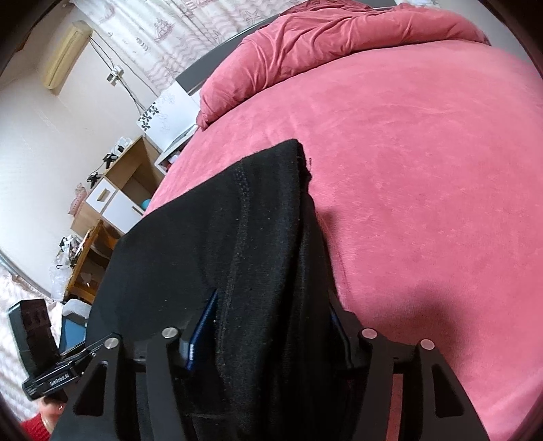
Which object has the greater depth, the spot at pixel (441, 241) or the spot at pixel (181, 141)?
The spot at pixel (181, 141).
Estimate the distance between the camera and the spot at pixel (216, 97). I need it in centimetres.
Around 72.7 cm.
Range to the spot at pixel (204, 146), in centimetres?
Around 58.0 cm.
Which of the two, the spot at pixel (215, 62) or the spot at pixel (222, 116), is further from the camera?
The spot at pixel (215, 62).
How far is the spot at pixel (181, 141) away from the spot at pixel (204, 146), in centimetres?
Around 106.3 cm.
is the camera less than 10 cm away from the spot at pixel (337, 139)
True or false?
False.
